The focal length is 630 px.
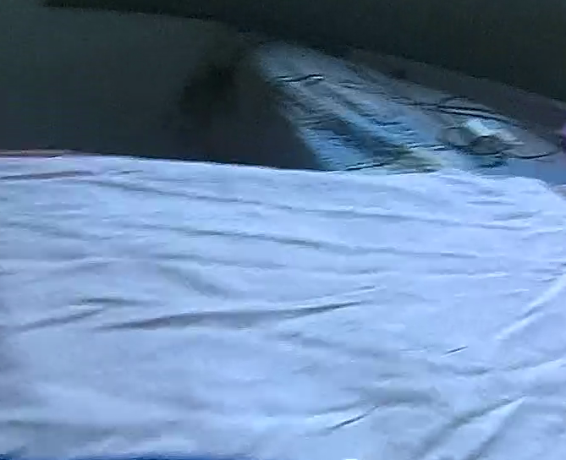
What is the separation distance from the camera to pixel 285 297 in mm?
401

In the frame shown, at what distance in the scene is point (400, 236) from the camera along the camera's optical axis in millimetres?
517

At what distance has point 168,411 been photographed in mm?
291

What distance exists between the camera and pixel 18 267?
14.14 inches

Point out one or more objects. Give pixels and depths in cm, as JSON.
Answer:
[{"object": "wrinkled pale pink cotton sheet", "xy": [170, 292], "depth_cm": 37.6}]

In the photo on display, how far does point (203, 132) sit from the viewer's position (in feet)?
4.123

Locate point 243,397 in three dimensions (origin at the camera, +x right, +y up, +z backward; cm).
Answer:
(-1.9, -8.5, -31.2)

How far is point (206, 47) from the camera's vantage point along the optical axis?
1.277m

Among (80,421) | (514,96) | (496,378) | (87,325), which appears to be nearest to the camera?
(80,421)

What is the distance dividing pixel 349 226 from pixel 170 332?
0.212 m

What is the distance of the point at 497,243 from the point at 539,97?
106.7 cm

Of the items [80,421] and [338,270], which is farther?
[338,270]

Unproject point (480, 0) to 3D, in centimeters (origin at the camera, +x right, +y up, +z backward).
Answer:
(46.8, 53.0, -133.6)

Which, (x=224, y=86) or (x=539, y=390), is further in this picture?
(x=224, y=86)

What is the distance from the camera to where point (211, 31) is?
126.1 centimetres

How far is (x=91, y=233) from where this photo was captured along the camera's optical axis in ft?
1.351

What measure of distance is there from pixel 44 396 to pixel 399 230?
0.334 m

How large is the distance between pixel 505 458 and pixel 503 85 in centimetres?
128.8
